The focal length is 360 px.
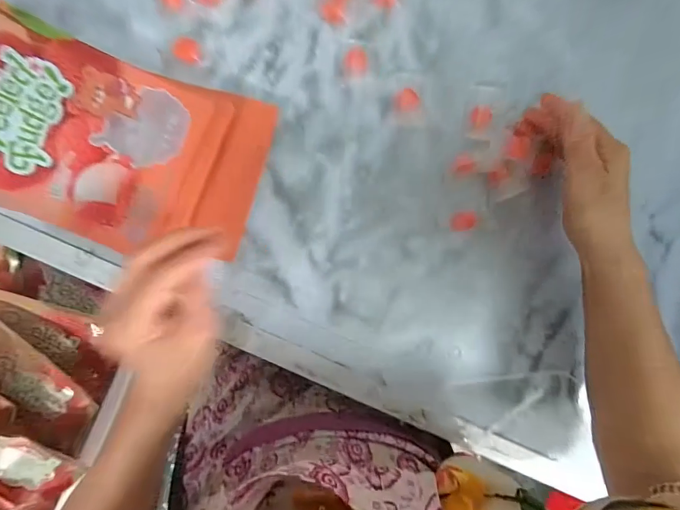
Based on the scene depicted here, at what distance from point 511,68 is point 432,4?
0.106 metres

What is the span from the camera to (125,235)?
0.318 metres

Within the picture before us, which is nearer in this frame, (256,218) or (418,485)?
(418,485)

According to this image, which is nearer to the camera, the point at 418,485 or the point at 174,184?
the point at 418,485

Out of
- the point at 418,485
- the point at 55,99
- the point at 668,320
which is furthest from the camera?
the point at 668,320

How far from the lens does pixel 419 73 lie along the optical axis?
1.204ft

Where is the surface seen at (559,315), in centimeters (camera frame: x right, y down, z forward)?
(23.0, 6.3, 37.5)

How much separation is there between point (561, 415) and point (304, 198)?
34.4 cm

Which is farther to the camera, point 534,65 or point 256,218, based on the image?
point 534,65

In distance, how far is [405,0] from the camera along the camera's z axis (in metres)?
0.363

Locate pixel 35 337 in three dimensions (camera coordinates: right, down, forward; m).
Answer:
(-0.341, 0.093, 0.400)

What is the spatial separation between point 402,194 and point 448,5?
0.677 ft

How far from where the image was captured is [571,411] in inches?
14.44

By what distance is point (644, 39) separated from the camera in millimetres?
398

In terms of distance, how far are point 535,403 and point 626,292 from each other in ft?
0.480

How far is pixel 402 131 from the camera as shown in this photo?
1.192ft

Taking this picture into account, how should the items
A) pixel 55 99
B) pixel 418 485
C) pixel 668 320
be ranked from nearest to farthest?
pixel 418 485
pixel 55 99
pixel 668 320

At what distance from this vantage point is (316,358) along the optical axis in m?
0.355

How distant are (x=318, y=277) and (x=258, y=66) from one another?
21.9 cm

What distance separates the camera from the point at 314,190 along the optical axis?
360mm

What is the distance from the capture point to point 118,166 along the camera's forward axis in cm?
32.2

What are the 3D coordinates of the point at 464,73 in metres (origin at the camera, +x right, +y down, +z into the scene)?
(0.131, -0.191, 0.377)

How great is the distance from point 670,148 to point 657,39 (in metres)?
0.124
